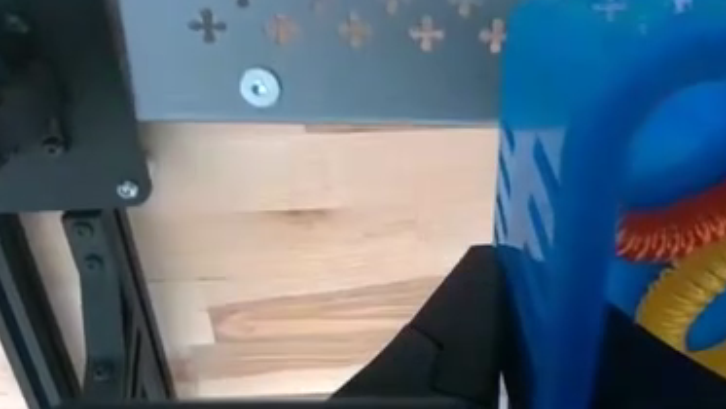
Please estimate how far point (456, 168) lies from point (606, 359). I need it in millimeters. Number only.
274
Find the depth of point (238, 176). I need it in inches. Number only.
13
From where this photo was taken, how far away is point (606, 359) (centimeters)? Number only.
6
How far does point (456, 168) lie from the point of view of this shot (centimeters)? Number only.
34
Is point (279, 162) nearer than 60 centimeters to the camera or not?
Yes.
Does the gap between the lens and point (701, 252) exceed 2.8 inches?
Yes.
